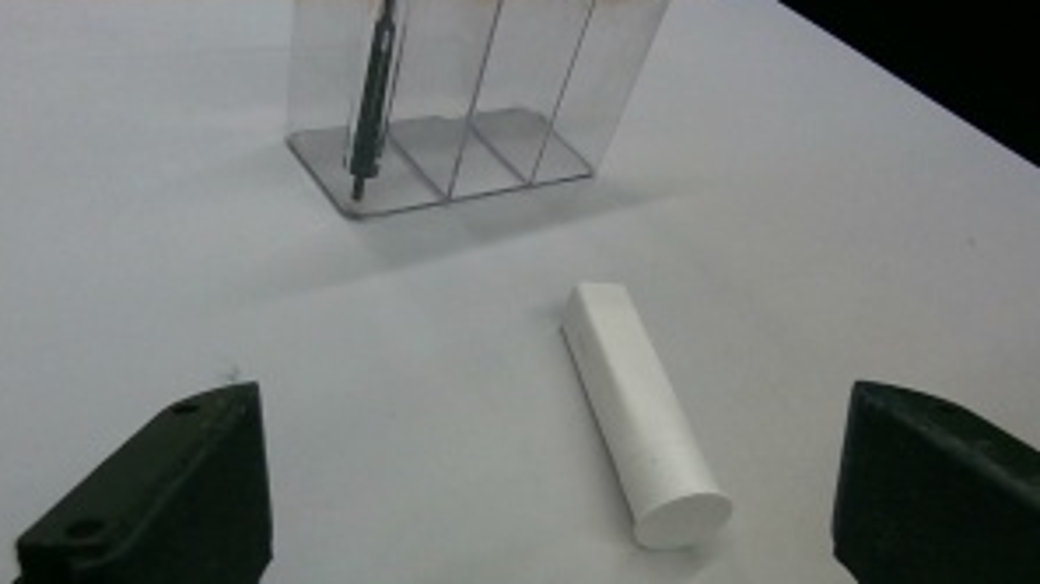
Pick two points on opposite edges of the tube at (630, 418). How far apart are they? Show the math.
Actual span: about 2.4 cm
Edges: (599, 429), (679, 401)
Span in the image = sqrt((679 - 599)^2 + (429 - 401)^2) = 85 px
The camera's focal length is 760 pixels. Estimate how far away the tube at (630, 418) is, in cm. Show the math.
Depth = focal length * actual span / span in the image = 760 * 2.4 / 85 = 21.5 cm
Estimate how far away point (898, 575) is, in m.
0.088
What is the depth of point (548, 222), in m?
0.308
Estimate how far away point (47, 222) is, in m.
0.236
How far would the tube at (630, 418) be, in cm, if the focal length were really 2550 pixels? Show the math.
Depth = focal length * actual span / span in the image = 2550 * 2.4 / 85 = 72.0 cm
